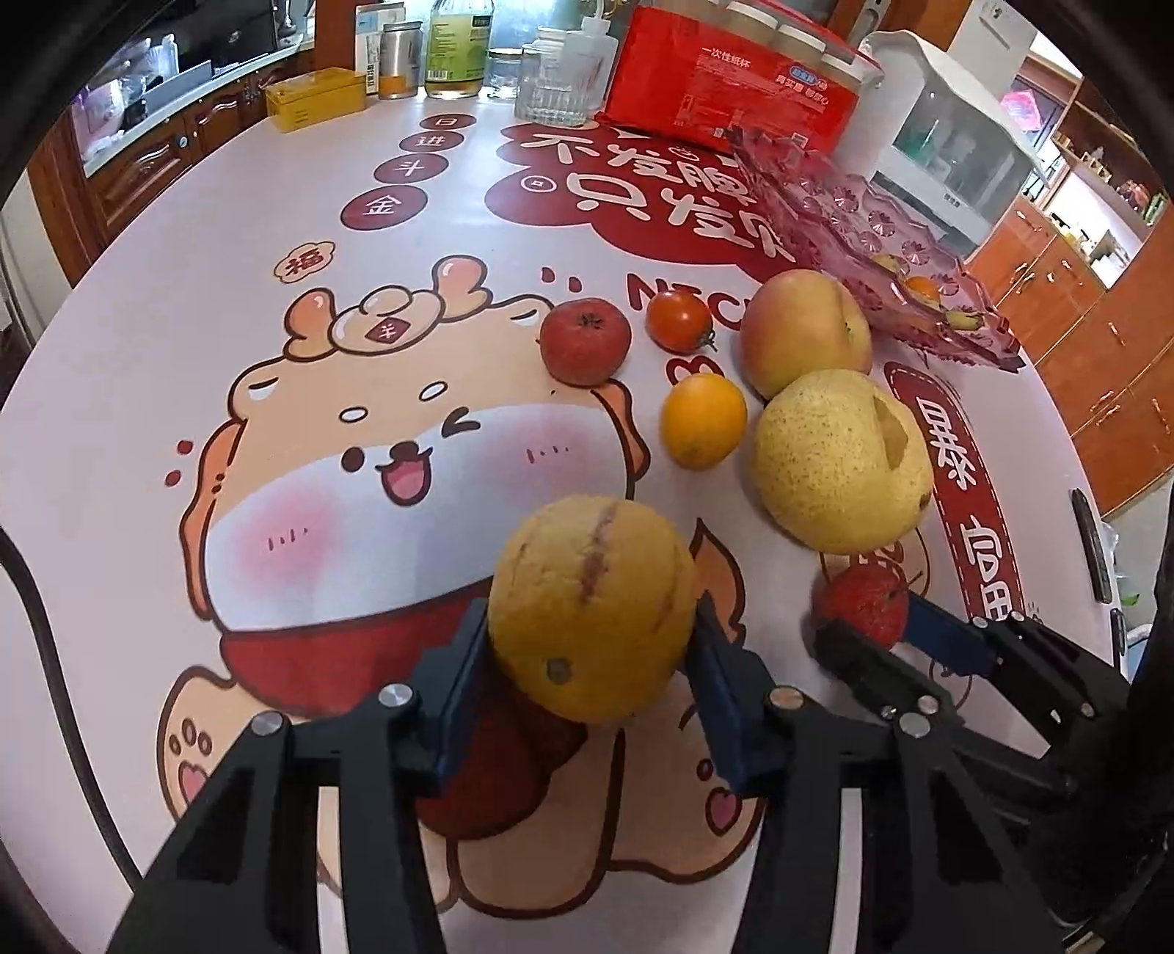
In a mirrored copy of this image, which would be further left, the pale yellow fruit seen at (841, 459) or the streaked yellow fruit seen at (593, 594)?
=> The pale yellow fruit
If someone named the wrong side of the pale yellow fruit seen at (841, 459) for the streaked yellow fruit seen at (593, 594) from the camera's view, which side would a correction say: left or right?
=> Left
